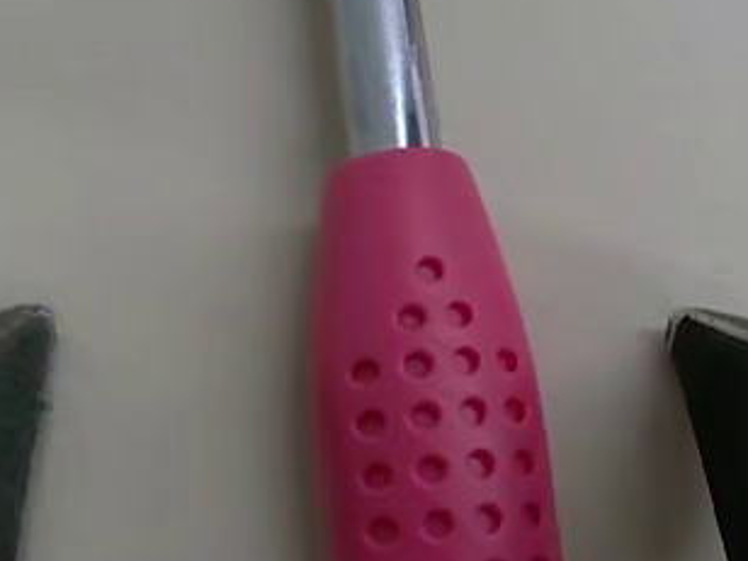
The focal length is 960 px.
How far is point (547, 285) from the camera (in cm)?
10.2
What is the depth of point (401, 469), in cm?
8.5
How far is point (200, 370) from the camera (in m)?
0.10
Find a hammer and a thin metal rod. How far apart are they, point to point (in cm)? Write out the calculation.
Hammer: at (431, 435), depth ≈ 8.5 cm
Thin metal rod: at (387, 93), depth ≈ 9.7 cm
Gap across the image ≈ 3.4 cm
Depth gap = 9.7 - 8.5 = 1.2 cm
Distance = sqrt(gap across the image^2 + depth gap^2) = sqrt(3.4^2 + 1.2^2) = 3.6 cm
